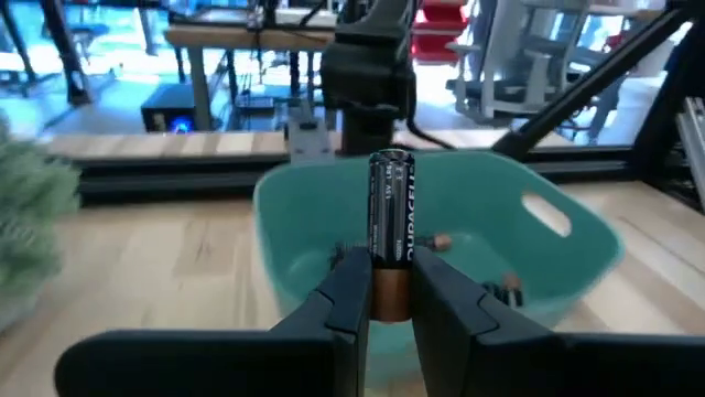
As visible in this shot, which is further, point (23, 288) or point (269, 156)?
point (269, 156)

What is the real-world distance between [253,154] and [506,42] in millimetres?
2083

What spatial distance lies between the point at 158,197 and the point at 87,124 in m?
2.89

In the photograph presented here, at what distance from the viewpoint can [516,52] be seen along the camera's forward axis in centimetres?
204.4

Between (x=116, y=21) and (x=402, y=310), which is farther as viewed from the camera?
(x=116, y=21)

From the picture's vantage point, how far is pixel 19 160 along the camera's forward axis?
6.80 inches

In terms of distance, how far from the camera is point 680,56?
1.233 feet

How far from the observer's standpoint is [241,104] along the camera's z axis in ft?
8.84

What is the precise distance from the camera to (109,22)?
3.67 m

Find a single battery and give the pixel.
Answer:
[391,225]

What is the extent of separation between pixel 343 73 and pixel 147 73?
413.9 centimetres

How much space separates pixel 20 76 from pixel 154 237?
4490mm

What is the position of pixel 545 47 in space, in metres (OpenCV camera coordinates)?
(1.119, -0.906, 2.085)

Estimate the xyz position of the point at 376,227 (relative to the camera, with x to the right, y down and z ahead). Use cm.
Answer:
(0.6, 0.7, 9.9)

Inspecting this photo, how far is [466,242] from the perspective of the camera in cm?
32.3

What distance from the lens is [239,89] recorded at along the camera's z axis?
2924 mm

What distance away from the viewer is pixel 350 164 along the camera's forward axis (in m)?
0.27

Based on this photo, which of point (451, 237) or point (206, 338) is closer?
point (206, 338)
